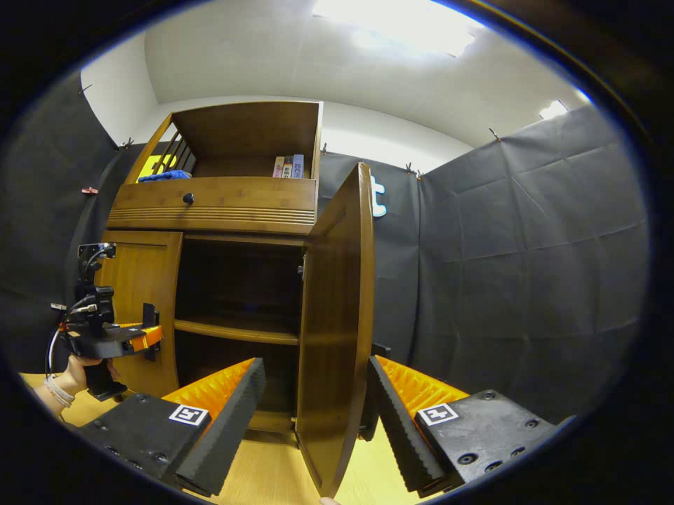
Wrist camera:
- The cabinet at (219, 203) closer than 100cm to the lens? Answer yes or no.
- Yes
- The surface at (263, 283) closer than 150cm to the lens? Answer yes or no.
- Yes
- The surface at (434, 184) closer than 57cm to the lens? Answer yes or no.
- No
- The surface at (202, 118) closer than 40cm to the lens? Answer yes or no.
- No
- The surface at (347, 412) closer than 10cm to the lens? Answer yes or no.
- No
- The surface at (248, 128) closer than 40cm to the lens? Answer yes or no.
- No
